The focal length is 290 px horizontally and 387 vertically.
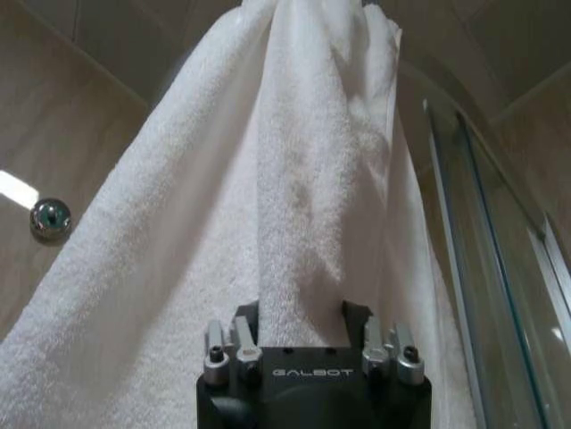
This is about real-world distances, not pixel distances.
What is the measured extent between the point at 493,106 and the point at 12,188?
4.869 ft

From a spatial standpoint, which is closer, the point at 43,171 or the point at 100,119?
the point at 43,171

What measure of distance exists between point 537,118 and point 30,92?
5.160ft

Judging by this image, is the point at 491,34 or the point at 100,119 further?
the point at 100,119

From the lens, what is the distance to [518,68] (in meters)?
0.871

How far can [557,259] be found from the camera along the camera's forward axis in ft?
2.189

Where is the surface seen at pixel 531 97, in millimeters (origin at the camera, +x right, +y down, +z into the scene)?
(753, -282, 884)

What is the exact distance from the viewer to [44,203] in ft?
2.723

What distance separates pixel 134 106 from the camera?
1.112 m

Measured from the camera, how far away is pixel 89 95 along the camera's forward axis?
3.347 feet

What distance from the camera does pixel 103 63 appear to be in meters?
1.057

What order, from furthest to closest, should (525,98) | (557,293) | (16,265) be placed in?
(525,98)
(16,265)
(557,293)

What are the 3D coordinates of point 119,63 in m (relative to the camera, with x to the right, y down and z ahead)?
(-0.617, -0.431, 1.050)

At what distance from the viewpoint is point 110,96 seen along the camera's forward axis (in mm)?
1065

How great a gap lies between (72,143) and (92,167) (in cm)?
8.1

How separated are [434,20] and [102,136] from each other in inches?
43.79

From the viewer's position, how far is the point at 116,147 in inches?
40.25
